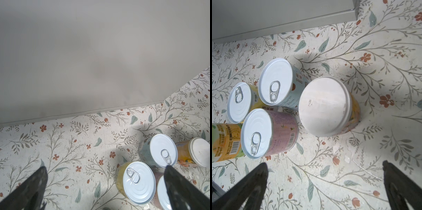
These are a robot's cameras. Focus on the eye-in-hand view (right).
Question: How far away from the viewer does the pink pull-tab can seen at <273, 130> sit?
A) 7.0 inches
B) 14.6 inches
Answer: A) 7.0 inches

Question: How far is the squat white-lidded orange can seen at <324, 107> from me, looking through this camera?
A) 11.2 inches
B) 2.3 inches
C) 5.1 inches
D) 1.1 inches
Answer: C) 5.1 inches

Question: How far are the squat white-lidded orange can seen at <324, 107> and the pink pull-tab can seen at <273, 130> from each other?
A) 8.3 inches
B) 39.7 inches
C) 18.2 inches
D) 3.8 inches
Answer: D) 3.8 inches

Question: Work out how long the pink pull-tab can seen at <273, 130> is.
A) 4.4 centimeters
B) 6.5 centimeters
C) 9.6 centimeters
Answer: C) 9.6 centimeters

